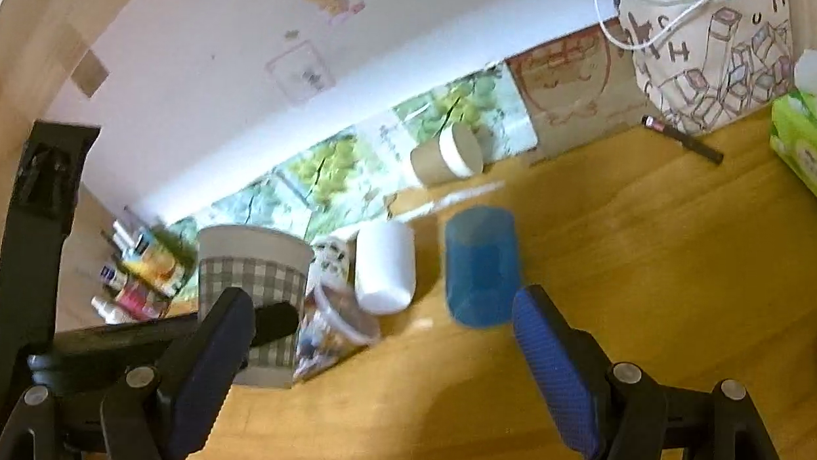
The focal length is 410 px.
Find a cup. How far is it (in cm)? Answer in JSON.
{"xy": [453, 156], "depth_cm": 45.8}
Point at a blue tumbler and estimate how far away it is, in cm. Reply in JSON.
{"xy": [482, 263], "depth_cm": 32.9}
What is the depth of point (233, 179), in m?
0.617
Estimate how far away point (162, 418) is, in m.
0.062
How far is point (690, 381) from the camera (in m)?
0.202
